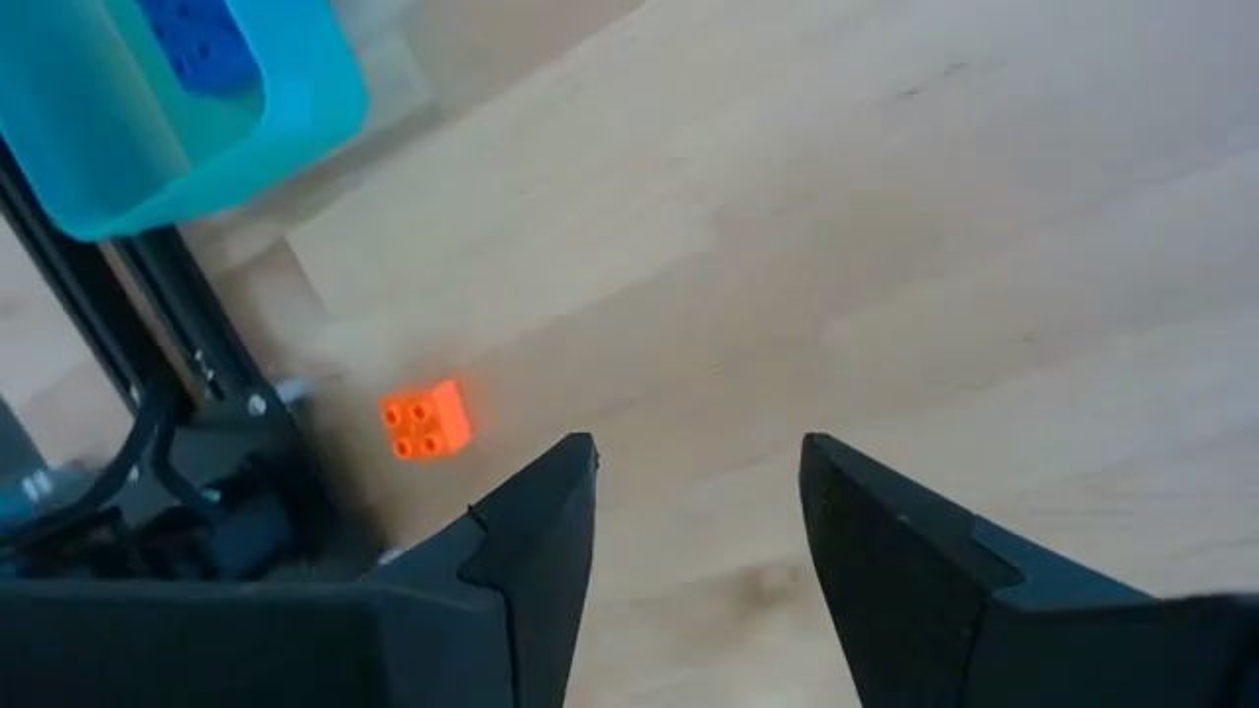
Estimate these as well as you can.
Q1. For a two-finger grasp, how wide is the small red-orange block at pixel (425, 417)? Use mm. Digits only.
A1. 34

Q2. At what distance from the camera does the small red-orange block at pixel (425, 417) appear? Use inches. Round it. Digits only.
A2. 12

